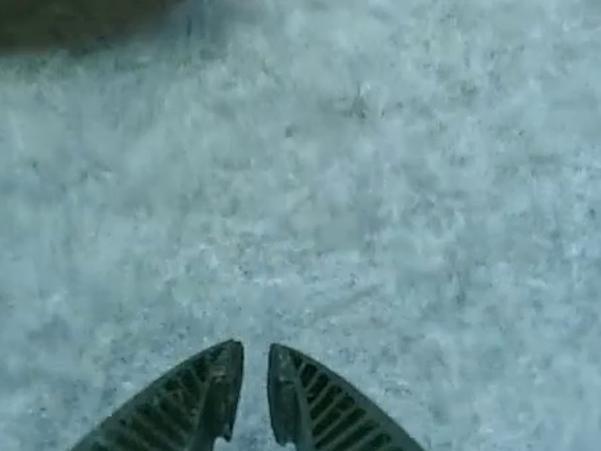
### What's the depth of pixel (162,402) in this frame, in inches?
roughly 4.0 in

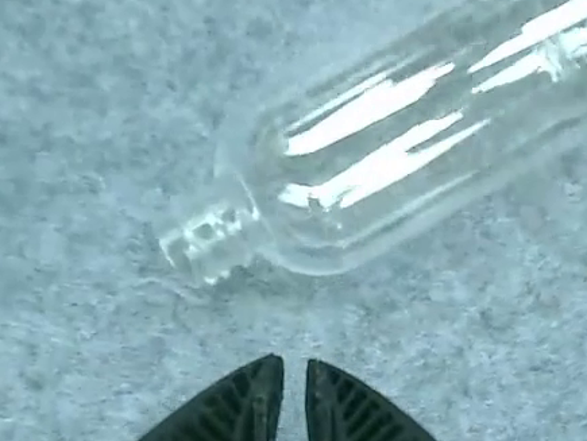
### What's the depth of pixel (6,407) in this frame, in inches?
roughly 5.8 in

